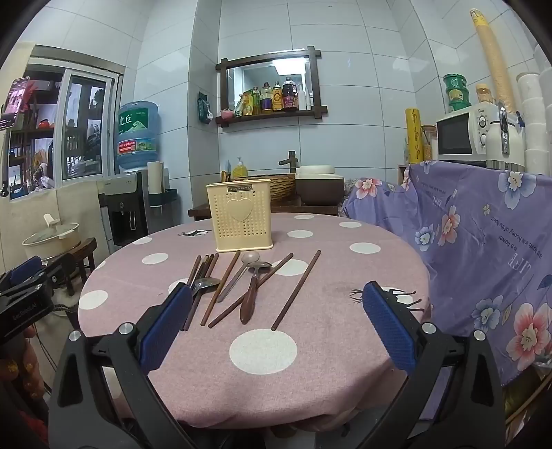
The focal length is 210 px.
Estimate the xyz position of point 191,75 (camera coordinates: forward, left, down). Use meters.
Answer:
(1.000, 0.527, -0.916)

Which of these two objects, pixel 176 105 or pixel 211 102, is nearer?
pixel 176 105

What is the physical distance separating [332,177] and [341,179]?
4.8 cm

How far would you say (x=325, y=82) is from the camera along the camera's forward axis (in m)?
1.21

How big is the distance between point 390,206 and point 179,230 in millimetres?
877

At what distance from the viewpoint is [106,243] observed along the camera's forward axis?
0.98m

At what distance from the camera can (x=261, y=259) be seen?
1.415 feet

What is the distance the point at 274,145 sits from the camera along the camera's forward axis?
139.7 centimetres

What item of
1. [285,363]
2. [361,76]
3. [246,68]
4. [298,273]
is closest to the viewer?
[285,363]

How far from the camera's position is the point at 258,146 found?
141.6cm

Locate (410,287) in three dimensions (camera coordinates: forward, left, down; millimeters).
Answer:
(273, -209, 101)

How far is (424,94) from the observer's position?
0.96 metres

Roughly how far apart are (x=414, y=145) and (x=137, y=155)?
1.60 metres

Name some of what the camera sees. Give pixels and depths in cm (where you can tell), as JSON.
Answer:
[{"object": "floral purple cloth", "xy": [483, 249]}, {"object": "cream perforated utensil holder", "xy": [244, 218], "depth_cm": 46.4}, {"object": "pink tablecloth", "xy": [320, 345], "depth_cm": 19.7}, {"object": "microwave", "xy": [462, 135]}]

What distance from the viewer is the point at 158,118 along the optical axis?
1048 mm

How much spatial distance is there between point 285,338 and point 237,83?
65.02 inches

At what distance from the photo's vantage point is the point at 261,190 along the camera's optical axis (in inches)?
17.76

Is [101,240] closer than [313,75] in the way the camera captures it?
Yes
